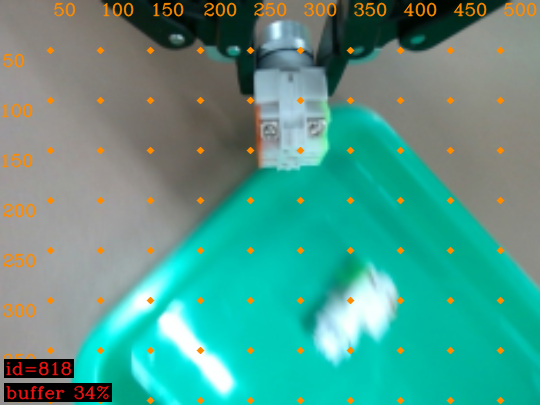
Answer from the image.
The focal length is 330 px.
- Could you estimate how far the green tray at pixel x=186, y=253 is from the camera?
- 192 mm
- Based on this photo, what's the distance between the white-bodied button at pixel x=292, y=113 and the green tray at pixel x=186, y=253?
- 109 mm
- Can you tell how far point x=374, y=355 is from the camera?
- 236 mm
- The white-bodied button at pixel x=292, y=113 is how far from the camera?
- 126 mm
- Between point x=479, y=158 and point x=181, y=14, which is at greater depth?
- point x=479, y=158
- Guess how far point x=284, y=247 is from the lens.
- 236 mm
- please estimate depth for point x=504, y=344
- 264 mm
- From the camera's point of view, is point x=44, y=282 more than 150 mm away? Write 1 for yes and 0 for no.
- 1
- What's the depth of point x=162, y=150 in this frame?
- 230 mm
